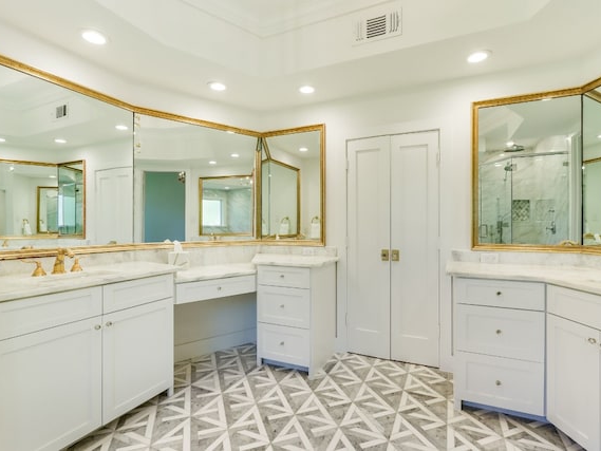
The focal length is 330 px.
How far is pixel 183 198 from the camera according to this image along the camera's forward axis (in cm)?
297

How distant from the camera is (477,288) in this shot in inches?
79.8

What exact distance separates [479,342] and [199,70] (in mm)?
2750

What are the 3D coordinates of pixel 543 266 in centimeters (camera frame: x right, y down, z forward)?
(179, 30, 234)

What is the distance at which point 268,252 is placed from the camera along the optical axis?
3.42 m

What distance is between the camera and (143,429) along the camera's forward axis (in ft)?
6.50

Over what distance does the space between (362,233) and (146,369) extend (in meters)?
1.99

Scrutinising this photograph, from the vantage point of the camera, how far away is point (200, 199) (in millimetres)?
3057

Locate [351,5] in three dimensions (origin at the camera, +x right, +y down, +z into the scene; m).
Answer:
(0.37, -1.58, 2.33)

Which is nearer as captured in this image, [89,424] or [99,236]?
[89,424]

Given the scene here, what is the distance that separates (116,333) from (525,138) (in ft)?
10.2

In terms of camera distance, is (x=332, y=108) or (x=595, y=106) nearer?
(x=595, y=106)

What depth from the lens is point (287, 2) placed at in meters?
2.41

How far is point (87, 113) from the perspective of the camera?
7.82 feet

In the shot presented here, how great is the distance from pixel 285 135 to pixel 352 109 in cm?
73

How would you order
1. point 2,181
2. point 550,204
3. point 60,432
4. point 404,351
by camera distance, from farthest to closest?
point 404,351 → point 550,204 → point 2,181 → point 60,432

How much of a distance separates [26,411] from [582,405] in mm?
2731

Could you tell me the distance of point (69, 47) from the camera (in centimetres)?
219

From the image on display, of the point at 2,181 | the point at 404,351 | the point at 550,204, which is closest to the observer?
the point at 2,181

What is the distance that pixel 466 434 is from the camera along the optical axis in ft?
6.17

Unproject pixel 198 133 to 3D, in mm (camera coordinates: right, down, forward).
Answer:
(-948, -854, 3058)

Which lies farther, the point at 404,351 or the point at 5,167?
the point at 404,351

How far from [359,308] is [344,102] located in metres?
1.94
